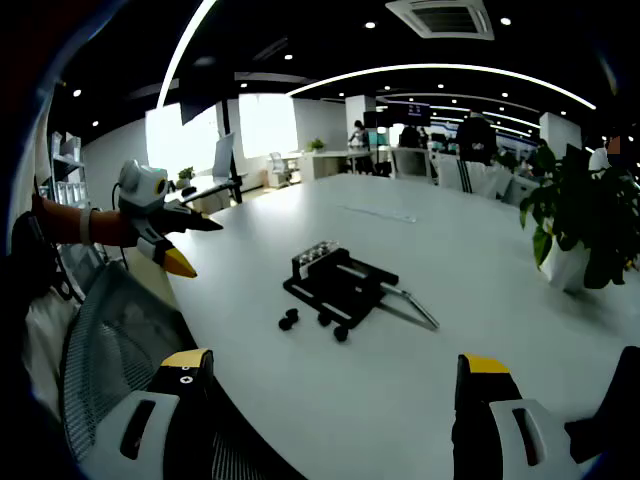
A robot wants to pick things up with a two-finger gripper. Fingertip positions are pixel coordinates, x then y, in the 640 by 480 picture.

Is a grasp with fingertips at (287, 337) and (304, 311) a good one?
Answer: No

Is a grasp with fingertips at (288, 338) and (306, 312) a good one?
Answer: No

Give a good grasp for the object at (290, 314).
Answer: [[279, 317], [300, 326]]

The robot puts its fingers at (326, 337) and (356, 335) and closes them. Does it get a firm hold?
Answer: Yes

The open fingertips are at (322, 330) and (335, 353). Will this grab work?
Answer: No

